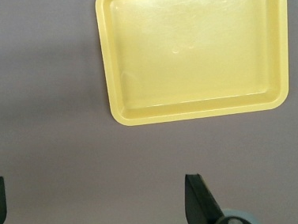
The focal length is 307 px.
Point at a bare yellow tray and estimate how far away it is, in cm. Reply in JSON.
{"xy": [105, 59], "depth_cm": 56.3}
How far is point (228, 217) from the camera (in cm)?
10.8
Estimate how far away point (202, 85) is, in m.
0.591
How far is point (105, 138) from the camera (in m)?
0.622
